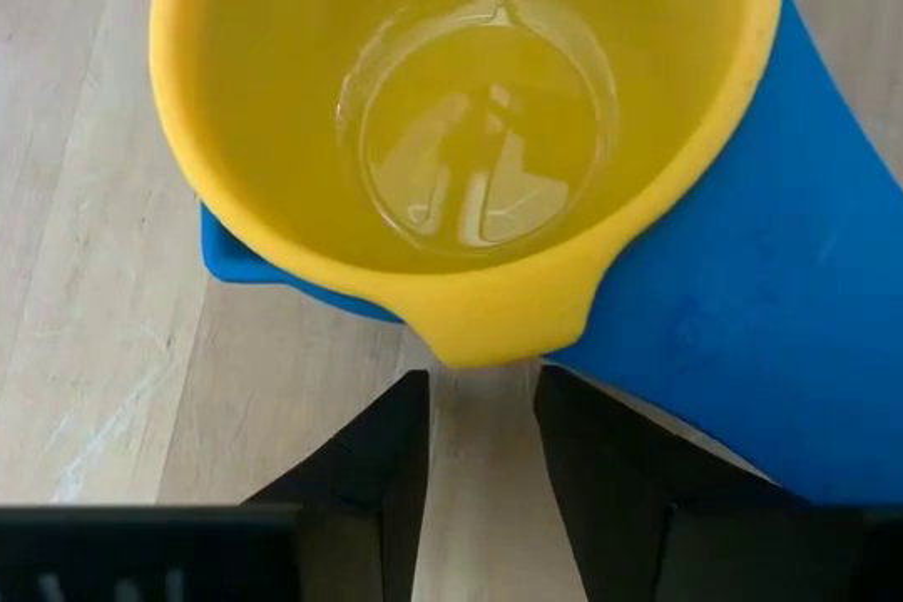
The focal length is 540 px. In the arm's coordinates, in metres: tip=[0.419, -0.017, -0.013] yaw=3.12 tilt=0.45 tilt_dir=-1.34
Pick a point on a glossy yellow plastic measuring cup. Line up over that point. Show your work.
Glossy yellow plastic measuring cup: pixel (460, 153)
Going straight down, the gripper lands at: (489, 400)
Error right in the picture ≈ -0.005 m
Error up in the picture ≈ 0.047 m
Picture right, in the arm's axes = (cos(yaw), sin(yaw)) = (cos(3.12), sin(3.12)) = (-1.000, 0.022)
Picture up, in the arm's axes = (-sin(yaw), cos(yaw)) = (-0.022, -1.000)
Move = error right × picture right + error up × picture up = -0.005 × (-1.000, 0.022) + 0.047 × (-0.022, -1.000) = (0.004, -0.047) m
Target = tip + move = (0.419, -0.017) + (0.004, -0.047) = (0.423, -0.064) m
Distance to move = √(0.004² + (-0.047)²) = 0.047 m
Already lined up (within 0.02 m)? 0.047 ≥ 0.02, so no
